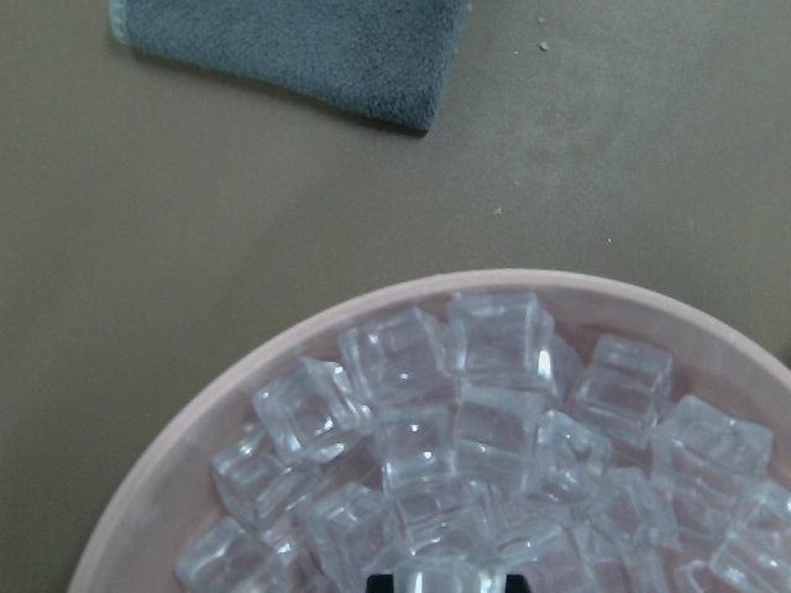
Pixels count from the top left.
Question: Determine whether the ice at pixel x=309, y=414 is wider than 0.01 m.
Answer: yes

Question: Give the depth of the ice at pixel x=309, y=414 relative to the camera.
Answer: roughly 15.8 cm

